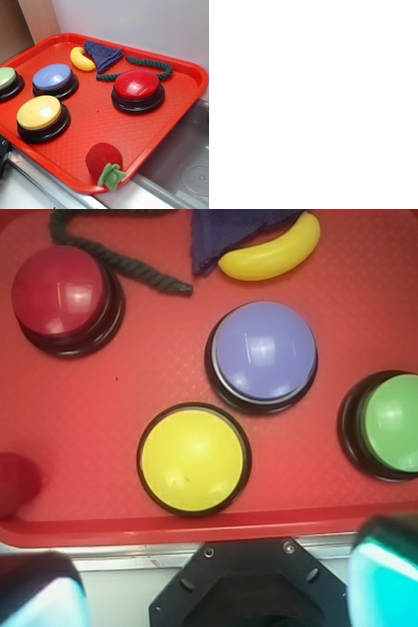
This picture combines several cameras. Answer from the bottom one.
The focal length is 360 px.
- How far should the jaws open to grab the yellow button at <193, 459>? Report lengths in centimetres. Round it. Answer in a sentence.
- For the yellow button at <193, 459>, the width is 8 cm.
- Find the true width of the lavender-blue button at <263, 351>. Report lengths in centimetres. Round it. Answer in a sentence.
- Edge to edge, the lavender-blue button at <263, 351> spans 8 cm.
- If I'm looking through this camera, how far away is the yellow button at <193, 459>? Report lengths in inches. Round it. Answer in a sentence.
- The distance from the camera to the yellow button at <193, 459> is 10 in.
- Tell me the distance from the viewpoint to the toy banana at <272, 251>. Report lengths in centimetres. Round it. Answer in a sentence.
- The distance from the camera to the toy banana at <272, 251> is 28 cm.
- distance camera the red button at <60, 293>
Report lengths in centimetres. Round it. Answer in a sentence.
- The red button at <60, 293> sits 27 cm from the camera.
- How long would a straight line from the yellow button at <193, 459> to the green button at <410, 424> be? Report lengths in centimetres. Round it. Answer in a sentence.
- Taking depth into account, the yellow button at <193, 459> and the green button at <410, 424> are 16 cm apart.
